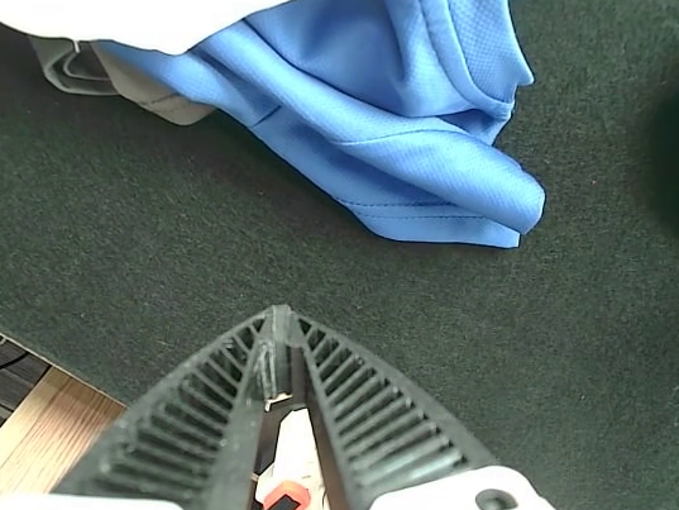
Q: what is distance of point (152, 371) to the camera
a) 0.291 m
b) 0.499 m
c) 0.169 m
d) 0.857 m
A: a
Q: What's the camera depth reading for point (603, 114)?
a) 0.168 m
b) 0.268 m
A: b
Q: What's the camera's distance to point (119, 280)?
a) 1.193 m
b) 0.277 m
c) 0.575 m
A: b
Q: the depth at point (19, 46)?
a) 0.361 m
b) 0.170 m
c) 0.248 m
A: c
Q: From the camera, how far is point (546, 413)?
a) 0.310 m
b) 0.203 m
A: a
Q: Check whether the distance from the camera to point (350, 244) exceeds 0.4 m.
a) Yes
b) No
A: b
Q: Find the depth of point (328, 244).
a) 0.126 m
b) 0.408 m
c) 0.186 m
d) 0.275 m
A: d
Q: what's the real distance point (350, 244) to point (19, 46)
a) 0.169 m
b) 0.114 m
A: a
